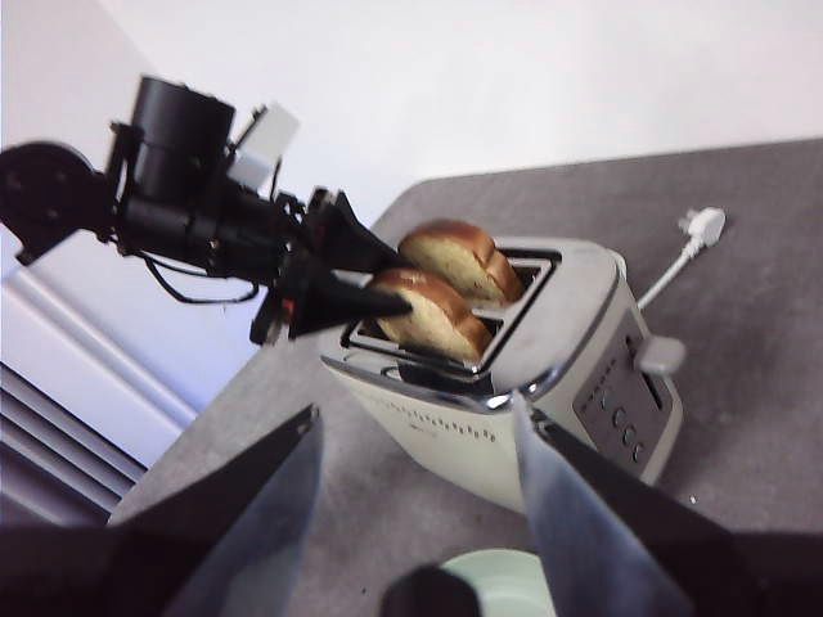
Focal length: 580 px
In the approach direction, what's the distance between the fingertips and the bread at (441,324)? 253 millimetres
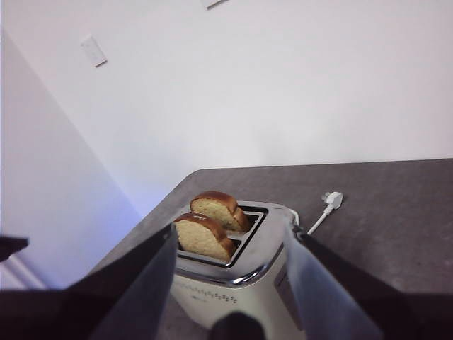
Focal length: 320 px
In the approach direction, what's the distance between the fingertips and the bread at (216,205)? 349 millimetres
